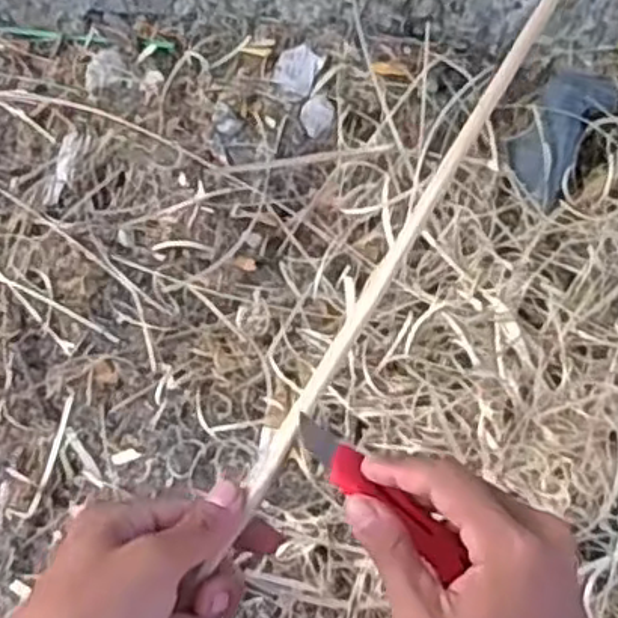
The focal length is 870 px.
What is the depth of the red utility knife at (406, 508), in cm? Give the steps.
Opposite edges: (301, 427), (466, 573)
True size across the line of sight ≈ 10.1 cm
Apparent size = sqrt((466 - 301)^2 + (573 - 427)^2) = 220 px
Distance from the camera = focal length * true size / apparent size = 870 * 10.1 / 220 = 39.9 cm
